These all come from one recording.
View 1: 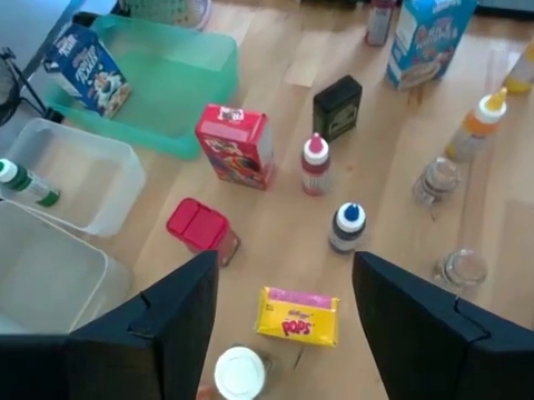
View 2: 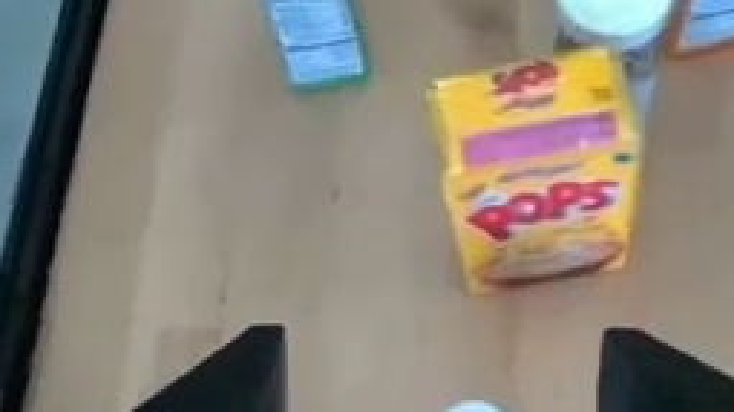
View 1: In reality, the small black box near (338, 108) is 7 centimeters wide.
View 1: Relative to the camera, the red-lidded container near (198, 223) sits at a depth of 40 centimeters.
